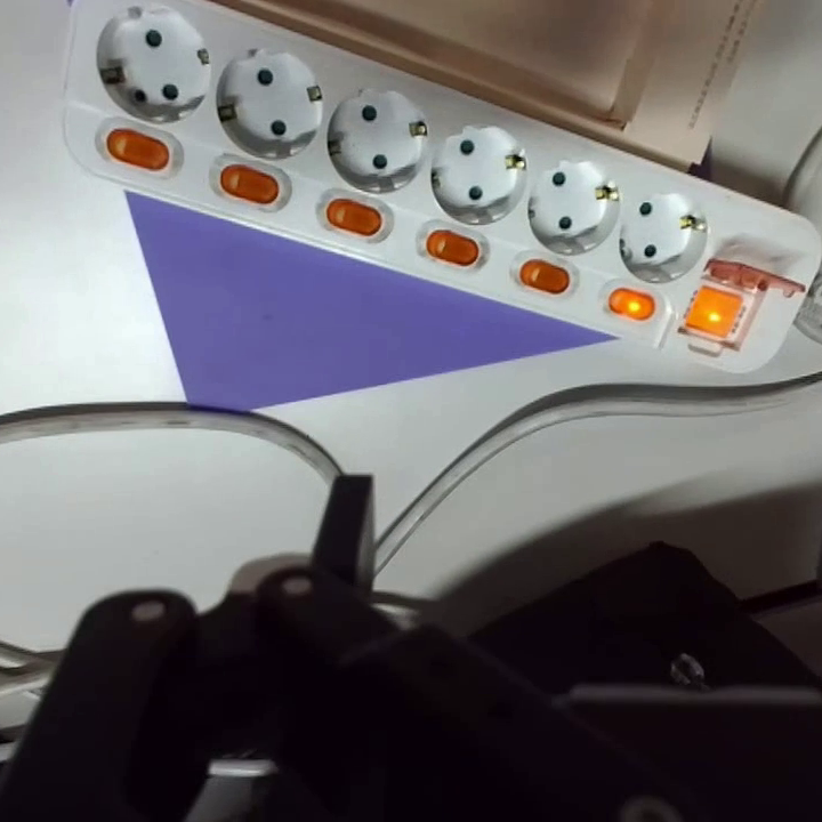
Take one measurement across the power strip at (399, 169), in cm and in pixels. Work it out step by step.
True size ≈ 31.0 cm
Endpoints: (69, 62), (802, 300)
Size in pixels = √((802 - 69)² + (300 - 62)²) = 771 px
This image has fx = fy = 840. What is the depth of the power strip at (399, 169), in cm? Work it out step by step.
Depth = focal length · true size / size in pixels = 840 · 31.0 / 771 = 33.8 cm
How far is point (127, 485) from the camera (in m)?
0.404
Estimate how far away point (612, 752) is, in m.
0.076
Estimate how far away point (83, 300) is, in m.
0.369
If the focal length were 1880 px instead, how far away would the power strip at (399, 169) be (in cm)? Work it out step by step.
Depth = focal length · true size / size in pixels = 1880 · 31.0 / 771 = 75.6 cm
